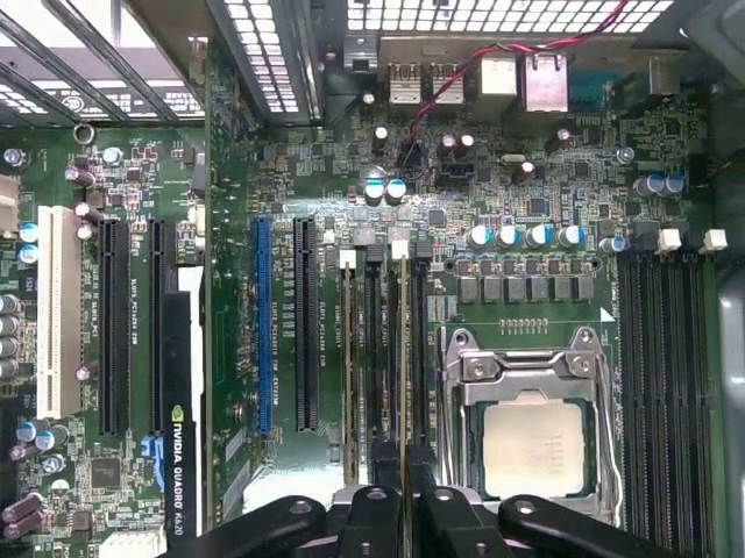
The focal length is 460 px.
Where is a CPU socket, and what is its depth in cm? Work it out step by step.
Position in the image: (530, 436)
Edges: (440, 427), (611, 424)
Apparent size = sqrt((611 - 440)^2 + (427 - 424)^2) = 171 px
Actual size: about 7.6 cm
Distance = focal length * actual size / apparent size = 460 * 7.6 / 171 = 20.4 cm
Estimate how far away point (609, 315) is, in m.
0.206
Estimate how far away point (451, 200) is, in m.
0.205
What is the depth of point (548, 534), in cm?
9.9
